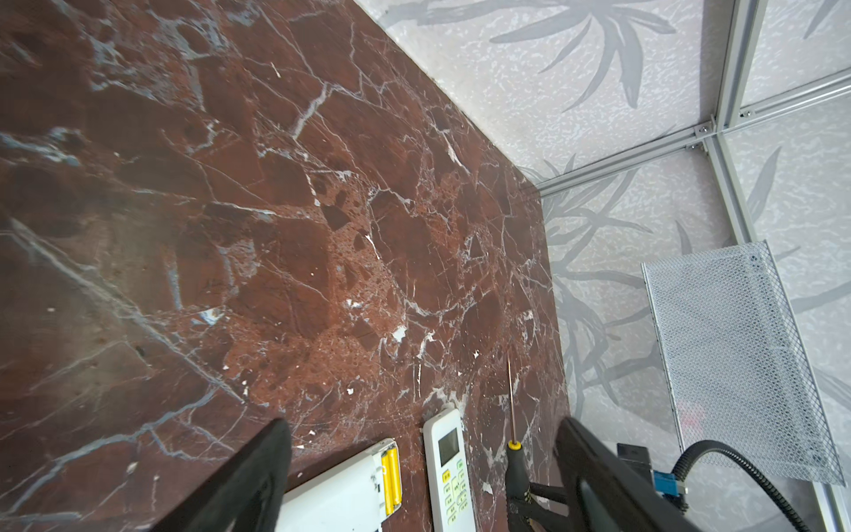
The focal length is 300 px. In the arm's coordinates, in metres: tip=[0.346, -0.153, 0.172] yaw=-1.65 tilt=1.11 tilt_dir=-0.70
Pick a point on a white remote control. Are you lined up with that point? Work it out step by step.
White remote control: at (441, 431)
Where the gripper would land if lowered vertically: (228, 410)
Gap right in the picture: about 0.204 m
Gap up in the picture: about -0.031 m
Picture right, in the arm's axes = (cos(yaw), sin(yaw)) = (cos(-1.65), sin(-1.65)) = (-0.079, -0.997)
Picture up, in the arm's axes = (-sin(yaw), cos(yaw)) = (0.997, -0.079)
Move = gap right * picture right + gap up * picture up = 0.204 * (-0.079, -0.997) + (-0.031) * (0.997, -0.079) = (-0.047, -0.201) m
New position = tip + move = (0.346, -0.153) + (-0.047, -0.201) = (0.299, -0.354) m
Distance to move = sqrt((-0.047)^2 + (-0.201)^2) = 0.206 m
Lined up (within 0.02 m)? 0.206 >= 0.02, so no
